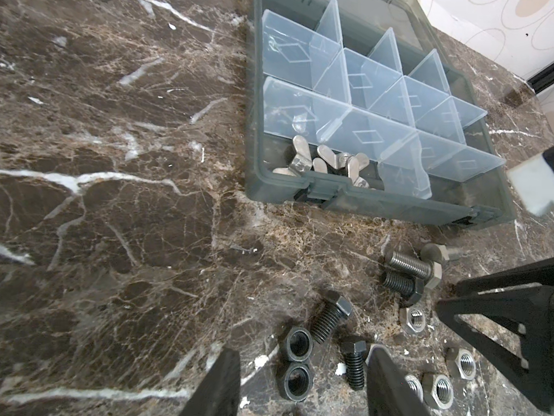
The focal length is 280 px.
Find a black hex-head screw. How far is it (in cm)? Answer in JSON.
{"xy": [336, 311], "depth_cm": 20.2}
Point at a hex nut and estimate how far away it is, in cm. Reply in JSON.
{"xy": [460, 361], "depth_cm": 24.6}
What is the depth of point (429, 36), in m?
0.438
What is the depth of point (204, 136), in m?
0.220
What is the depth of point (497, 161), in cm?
31.5
